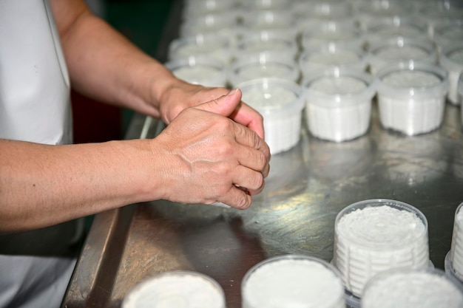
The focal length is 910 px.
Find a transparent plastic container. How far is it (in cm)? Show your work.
Location: (378, 241)
Edge pixels: (336, 267), (422, 213)
Size in the image = √((422 − 336)² + (267 − 213)²) = 102 px
Physical size ≈ 9.5 cm
Distance = focal length × physical size ÷ size in the image = 910 × 9.5 ÷ 102 = 84.8 cm
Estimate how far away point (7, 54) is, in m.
0.996
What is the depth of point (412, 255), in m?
0.838
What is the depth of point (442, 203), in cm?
100.8
